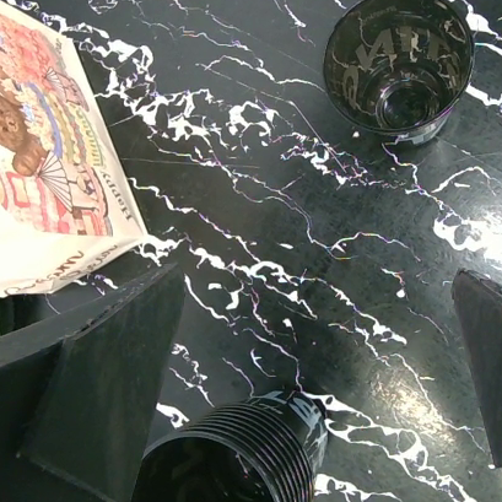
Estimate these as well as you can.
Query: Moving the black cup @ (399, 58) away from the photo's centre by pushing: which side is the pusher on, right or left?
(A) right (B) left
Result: B
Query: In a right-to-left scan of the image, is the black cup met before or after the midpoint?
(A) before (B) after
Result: A
